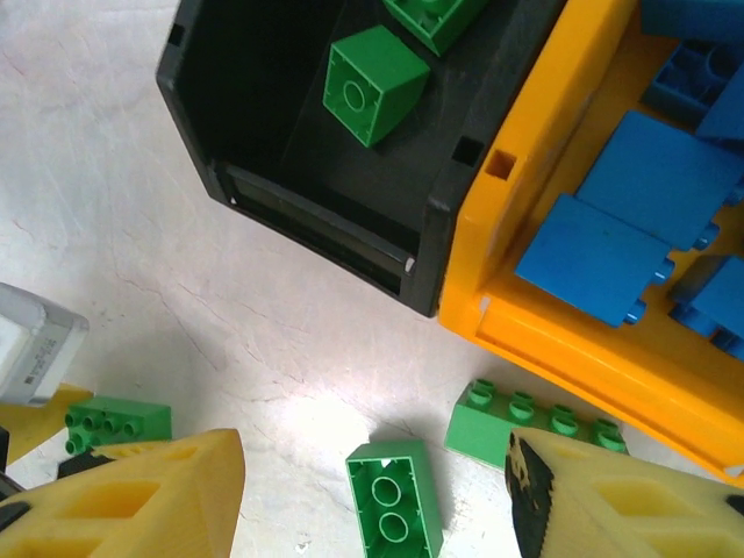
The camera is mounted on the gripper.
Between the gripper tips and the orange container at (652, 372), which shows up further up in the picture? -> The orange container at (652, 372)
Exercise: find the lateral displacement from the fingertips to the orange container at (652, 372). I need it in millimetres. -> Right by 86 millimeters
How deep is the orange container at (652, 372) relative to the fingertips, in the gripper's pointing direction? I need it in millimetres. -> ~45 millimeters
